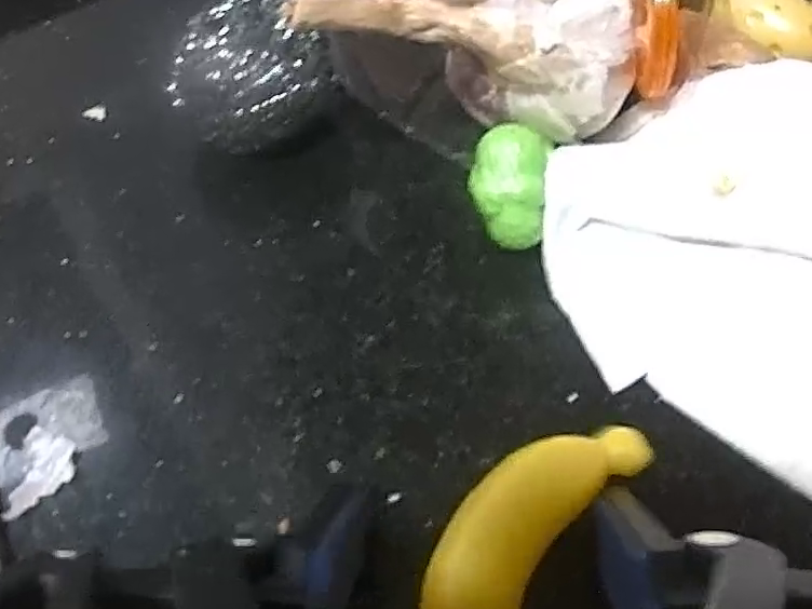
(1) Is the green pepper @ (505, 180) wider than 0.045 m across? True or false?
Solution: False
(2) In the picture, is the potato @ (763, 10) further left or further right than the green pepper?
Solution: Right
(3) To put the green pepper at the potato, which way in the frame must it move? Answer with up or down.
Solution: Up
